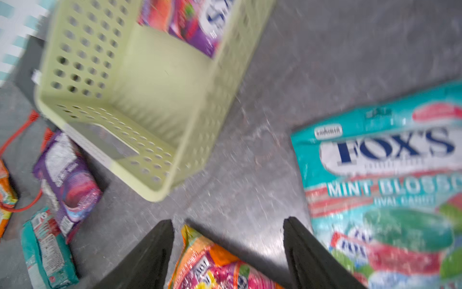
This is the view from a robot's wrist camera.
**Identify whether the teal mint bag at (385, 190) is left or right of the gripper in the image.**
right

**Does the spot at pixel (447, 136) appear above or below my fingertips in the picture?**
above

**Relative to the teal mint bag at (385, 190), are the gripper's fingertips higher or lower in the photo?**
lower

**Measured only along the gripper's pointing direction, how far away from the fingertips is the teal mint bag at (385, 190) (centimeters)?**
roughly 3.8 centimeters

